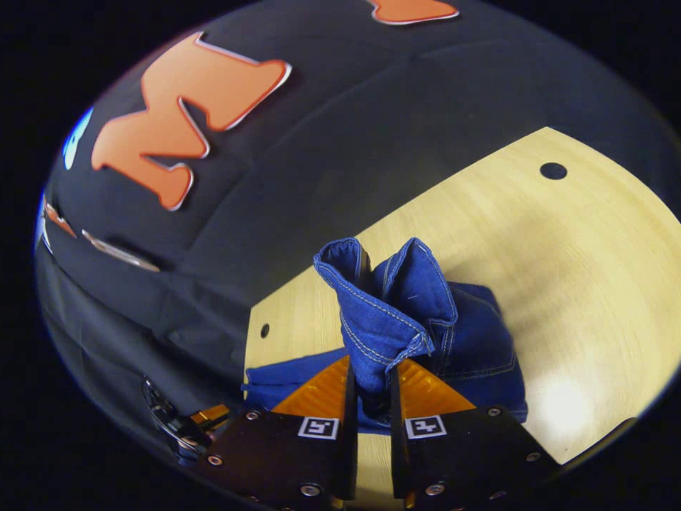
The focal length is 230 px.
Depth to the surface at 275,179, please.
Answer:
about 38.4 cm
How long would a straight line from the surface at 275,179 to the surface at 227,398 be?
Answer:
about 102.7 cm
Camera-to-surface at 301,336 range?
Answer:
about 53.1 cm
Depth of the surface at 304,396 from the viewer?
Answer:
about 8.8 cm
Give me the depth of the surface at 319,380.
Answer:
about 10.4 cm
